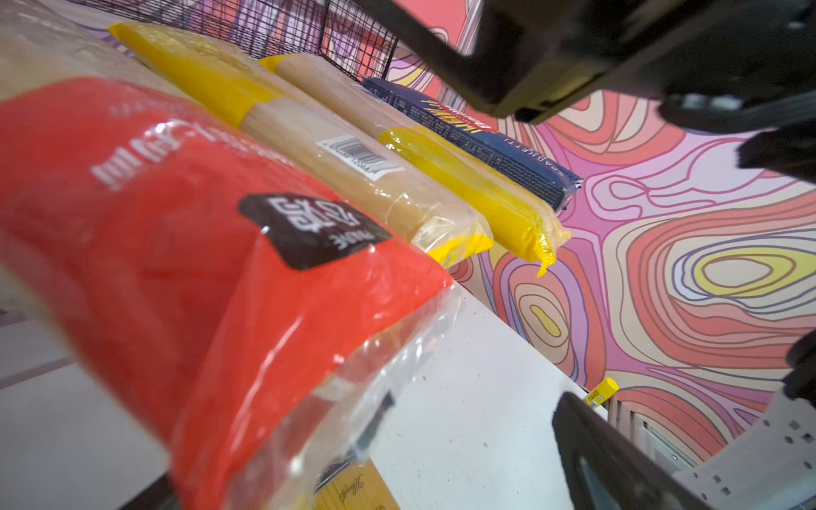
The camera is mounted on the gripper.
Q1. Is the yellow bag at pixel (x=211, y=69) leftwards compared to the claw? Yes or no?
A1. Yes.

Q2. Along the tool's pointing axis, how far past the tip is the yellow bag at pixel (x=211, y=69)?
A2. Around 5.4 inches forward.

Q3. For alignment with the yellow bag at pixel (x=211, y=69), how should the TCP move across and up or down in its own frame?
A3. It's 4.6 inches left and 4.0 inches up.

